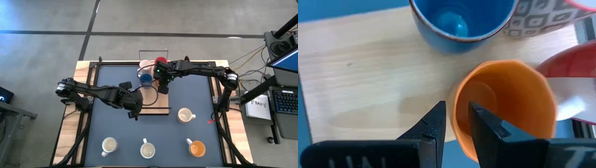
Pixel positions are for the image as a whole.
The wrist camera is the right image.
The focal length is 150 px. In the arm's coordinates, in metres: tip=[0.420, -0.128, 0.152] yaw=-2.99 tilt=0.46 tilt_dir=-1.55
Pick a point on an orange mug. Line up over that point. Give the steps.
Orange mug: pixel (502, 107)
Going straight down, the gripper lands at: (448, 105)
Error right in the picture ~ 0.067 m
Error up in the picture ~ -0.002 m
Picture right, in the arm's axes = (cos(yaw), sin(yaw)) = (cos(-2.99), sin(-2.99)) = (-0.989, -0.151)
Picture up, in the arm's axes = (-sin(yaw), cos(yaw)) = (0.151, -0.989)
Move = error right * picture right + error up * picture up = 0.067 * (-0.989, -0.151) + (-0.002) * (0.151, -0.989) = (-0.067, -0.008) m
Target = tip + move = (0.420, -0.128) + (-0.067, -0.008) = (0.353, -0.136) m
Distance to move = sqrt((-0.067)**2 + (-0.008)**2) = 0.067 m
Lined up before moving (within 0.02 m)? 0.067 >= 0.02, so no
